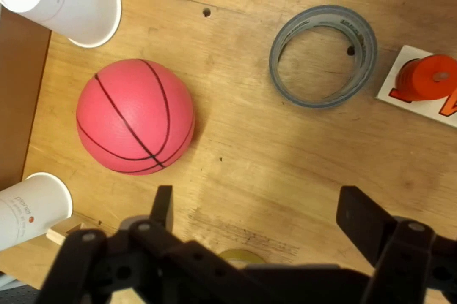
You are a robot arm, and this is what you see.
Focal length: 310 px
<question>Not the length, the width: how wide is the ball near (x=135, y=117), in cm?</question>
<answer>roughly 11.1 cm</answer>
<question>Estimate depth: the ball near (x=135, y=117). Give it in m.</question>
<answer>Looks like 0.268 m.</answer>
